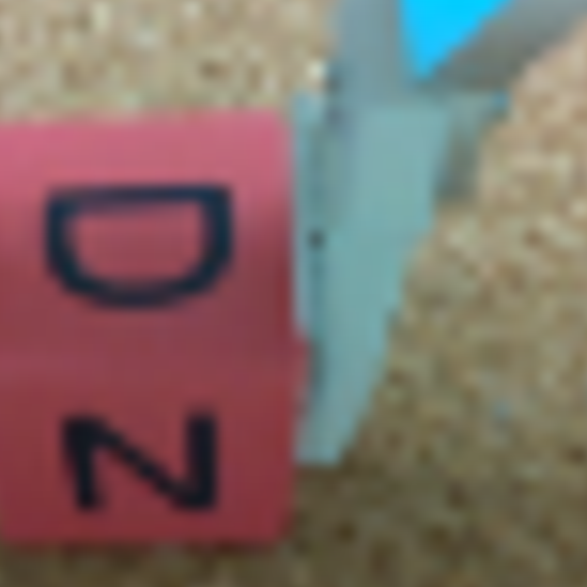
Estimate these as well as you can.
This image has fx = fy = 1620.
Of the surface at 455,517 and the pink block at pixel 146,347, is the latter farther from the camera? No
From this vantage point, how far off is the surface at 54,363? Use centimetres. Roughly 16.3 cm
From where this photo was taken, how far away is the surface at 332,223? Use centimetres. Roughly 16.3 cm
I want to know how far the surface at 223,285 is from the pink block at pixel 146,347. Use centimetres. Roughly 1.0 cm
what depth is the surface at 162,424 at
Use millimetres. Roughly 172 mm
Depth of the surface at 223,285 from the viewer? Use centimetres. Roughly 16.6 cm
